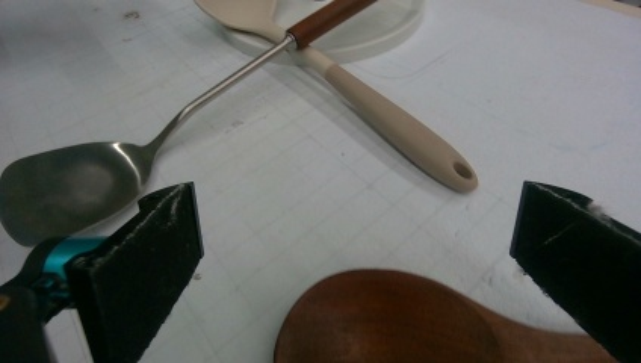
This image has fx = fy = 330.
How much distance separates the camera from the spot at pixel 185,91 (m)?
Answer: 0.270 metres
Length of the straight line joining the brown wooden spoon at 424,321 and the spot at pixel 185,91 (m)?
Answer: 0.243 metres
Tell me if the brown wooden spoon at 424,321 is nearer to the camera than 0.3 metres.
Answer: yes
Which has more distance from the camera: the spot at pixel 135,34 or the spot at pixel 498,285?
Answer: the spot at pixel 135,34
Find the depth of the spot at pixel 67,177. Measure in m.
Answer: 0.211 metres
